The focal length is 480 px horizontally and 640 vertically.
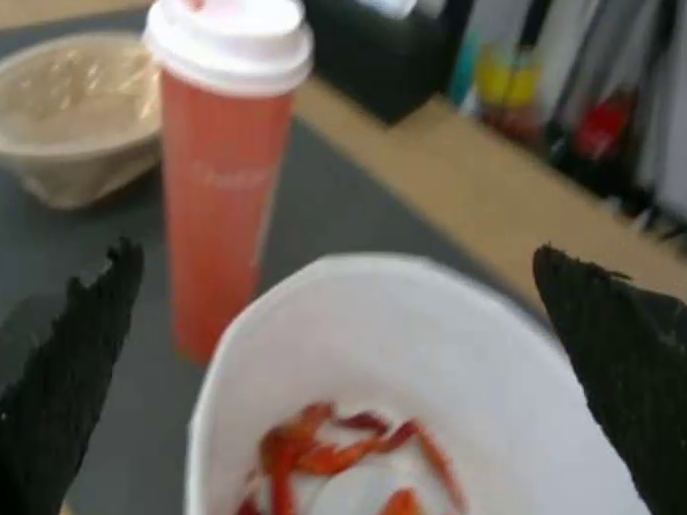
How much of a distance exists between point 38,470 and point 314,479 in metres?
0.253

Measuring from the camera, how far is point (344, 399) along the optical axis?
0.337 m

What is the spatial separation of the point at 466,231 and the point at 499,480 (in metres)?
0.237

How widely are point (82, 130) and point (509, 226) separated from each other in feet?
1.429

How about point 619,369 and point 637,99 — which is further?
point 637,99

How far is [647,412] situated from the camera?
0.093m

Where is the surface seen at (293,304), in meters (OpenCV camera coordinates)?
(-0.031, 0.021, 0.291)

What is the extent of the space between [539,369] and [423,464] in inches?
3.74

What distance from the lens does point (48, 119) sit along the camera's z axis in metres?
0.407

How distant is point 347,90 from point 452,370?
1.277ft

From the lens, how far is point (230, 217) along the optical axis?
0.912 ft

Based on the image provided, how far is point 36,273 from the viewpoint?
0.347 metres

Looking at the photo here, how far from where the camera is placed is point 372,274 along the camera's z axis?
1.001ft

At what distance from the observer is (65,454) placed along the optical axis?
8.5 centimetres

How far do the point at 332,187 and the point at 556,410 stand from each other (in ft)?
0.910

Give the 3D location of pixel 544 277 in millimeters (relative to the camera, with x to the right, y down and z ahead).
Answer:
(51, 4, 126)

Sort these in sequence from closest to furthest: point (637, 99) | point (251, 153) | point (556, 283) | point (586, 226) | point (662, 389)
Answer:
point (662, 389) → point (556, 283) → point (251, 153) → point (586, 226) → point (637, 99)

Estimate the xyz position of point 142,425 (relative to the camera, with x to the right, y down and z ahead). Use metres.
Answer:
(-0.133, 0.083, 0.303)

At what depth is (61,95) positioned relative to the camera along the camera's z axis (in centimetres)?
42.2

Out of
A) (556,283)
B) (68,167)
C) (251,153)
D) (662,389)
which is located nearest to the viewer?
(662,389)

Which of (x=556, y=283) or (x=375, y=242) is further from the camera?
(x=375, y=242)

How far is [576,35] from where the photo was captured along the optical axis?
60.12 inches

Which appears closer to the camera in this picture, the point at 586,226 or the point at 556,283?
the point at 556,283
